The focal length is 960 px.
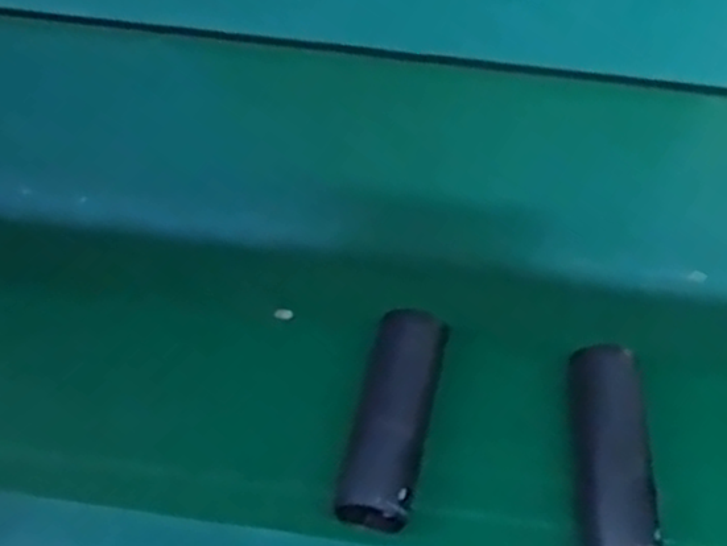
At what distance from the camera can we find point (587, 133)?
3.994ft

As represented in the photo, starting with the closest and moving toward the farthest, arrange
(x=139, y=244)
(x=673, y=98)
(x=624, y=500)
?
(x=624, y=500), (x=139, y=244), (x=673, y=98)

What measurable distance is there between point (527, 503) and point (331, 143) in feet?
2.00

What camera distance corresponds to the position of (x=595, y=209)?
49.31 inches

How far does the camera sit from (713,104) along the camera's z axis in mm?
1130

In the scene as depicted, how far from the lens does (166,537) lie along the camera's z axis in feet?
2.45

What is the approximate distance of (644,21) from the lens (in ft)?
3.57

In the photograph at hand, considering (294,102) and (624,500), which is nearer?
(624,500)

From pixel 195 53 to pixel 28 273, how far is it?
0.31 m

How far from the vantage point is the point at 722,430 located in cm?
73.5

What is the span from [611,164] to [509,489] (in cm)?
60.6

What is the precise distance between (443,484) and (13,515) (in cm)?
32.9

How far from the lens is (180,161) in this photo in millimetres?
1246

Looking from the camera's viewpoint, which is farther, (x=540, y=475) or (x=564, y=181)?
(x=564, y=181)

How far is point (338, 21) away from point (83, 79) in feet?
1.27

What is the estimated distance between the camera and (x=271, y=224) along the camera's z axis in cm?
131.8

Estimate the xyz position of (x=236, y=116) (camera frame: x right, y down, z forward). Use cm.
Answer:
(-15.4, -19.2, 118.0)

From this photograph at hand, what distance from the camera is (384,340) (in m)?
0.77

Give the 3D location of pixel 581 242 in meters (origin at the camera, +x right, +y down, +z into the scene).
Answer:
(0.292, -0.041, 1.268)

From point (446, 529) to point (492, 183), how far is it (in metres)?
0.65

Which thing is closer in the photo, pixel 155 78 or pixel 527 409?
pixel 527 409

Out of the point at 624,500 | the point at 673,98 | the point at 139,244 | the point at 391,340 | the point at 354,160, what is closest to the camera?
the point at 624,500

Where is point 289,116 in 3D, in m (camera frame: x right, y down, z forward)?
(-0.090, -0.192, 1.177)
